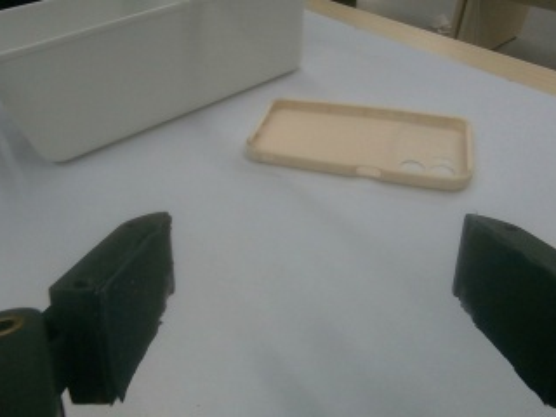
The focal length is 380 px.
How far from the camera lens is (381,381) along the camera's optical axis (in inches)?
6.94

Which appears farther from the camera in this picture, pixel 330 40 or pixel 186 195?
pixel 330 40

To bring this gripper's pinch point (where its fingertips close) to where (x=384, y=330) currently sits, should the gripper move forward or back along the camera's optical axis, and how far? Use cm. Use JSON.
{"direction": "forward", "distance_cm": 8.1}

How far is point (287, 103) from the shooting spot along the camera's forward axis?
34.1cm

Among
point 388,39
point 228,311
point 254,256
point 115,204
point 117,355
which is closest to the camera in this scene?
point 117,355

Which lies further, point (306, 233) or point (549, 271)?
point (306, 233)

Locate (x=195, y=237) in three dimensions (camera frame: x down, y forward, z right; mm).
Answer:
(19, 245, -53)

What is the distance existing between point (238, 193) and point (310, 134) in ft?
0.282

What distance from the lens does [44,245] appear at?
246 mm

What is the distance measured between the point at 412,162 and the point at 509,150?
7.7 centimetres

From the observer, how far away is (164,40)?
0.958 feet

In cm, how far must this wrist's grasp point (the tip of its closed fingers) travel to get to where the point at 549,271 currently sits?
6.0

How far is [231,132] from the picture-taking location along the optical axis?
0.324m

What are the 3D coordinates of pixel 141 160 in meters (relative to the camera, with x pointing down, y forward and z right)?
(-0.038, 0.304, -0.110)

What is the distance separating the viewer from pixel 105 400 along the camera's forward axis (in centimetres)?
6.7

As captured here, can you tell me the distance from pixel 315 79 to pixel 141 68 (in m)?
0.170

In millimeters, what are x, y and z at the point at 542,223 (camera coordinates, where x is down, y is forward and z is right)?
(9, 235, 166)

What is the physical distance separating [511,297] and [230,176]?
0.227 meters

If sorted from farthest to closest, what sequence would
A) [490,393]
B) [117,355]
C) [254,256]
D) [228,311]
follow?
[254,256], [228,311], [490,393], [117,355]

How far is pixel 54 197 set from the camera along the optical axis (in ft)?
0.913

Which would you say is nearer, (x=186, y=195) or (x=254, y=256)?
(x=254, y=256)

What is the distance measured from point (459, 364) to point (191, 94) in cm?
28.4

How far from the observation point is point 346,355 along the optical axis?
186mm

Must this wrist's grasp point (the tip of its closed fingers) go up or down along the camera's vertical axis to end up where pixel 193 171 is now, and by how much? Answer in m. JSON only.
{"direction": "up", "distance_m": 0.035}

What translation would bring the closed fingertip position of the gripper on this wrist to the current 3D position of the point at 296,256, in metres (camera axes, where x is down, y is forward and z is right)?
(0.022, 0.118, 0.002)

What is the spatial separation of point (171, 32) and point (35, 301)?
0.212m

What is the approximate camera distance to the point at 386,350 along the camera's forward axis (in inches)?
7.34
